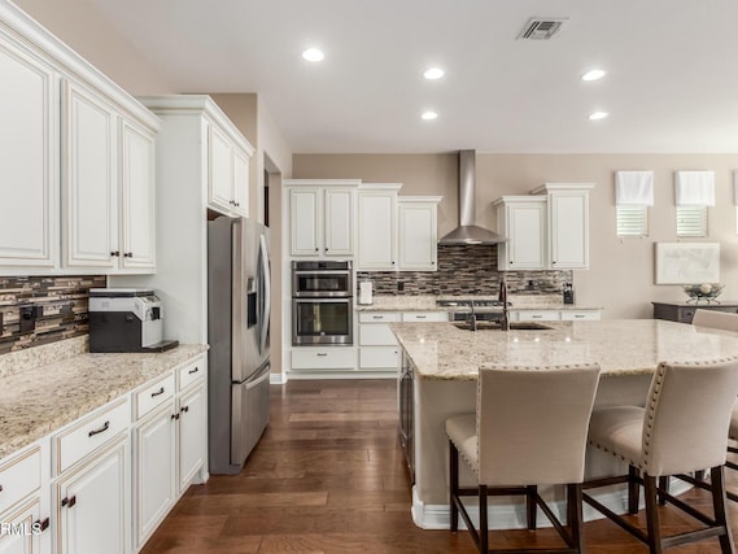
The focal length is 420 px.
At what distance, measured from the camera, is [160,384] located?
202 cm

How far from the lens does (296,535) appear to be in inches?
82.5

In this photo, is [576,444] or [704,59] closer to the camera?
[576,444]

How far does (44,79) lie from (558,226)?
5.20 metres

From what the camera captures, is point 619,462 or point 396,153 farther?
point 396,153

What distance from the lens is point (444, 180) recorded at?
5750 millimetres

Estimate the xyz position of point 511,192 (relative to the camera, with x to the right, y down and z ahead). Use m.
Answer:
(1.96, -1.16, 5.75)

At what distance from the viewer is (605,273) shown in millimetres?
5752

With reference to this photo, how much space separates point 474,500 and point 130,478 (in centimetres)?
161

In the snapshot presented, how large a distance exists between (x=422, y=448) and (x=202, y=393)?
54.8 inches

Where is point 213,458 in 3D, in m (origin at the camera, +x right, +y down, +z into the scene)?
(-1.01, 1.17, 2.68)

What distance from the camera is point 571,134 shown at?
5008 millimetres

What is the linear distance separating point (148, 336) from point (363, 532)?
5.15 feet

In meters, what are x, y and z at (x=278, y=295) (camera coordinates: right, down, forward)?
(-1.08, 0.22, 4.95)

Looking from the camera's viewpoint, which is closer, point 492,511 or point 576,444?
point 576,444

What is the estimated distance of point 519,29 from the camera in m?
2.82

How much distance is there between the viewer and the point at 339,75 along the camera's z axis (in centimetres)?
345

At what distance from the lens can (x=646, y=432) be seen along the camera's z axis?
1661 millimetres

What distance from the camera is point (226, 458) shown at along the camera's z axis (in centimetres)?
269

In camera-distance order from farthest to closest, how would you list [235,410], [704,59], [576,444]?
[704,59], [235,410], [576,444]

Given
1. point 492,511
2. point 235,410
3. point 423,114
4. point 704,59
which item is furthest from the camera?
point 423,114

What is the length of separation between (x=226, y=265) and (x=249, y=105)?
1853 mm

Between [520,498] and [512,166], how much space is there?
464cm
